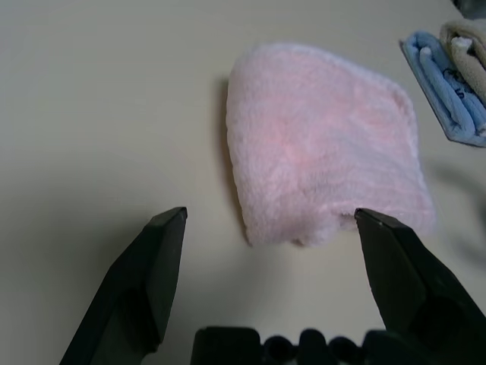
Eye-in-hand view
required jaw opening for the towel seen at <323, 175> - 11.7 centimetres.
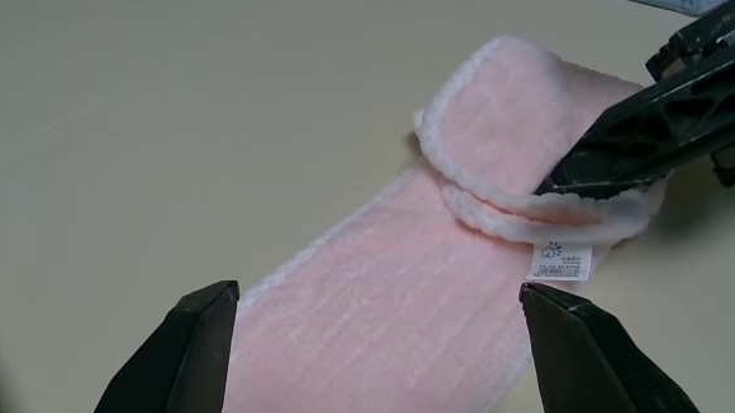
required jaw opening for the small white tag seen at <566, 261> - 2.7 centimetres.
